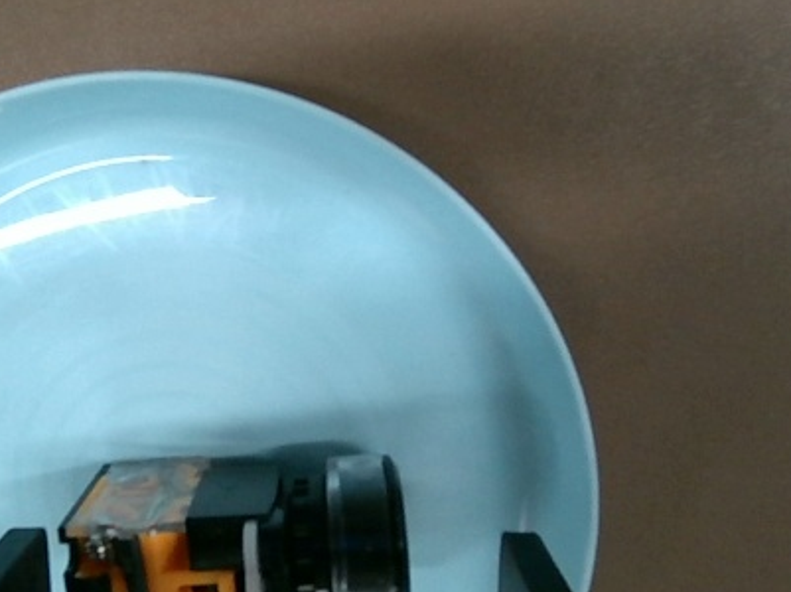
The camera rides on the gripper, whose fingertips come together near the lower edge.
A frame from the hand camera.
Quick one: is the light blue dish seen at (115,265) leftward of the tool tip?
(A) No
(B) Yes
(B) Yes
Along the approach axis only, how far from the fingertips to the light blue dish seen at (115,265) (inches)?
0.2 in
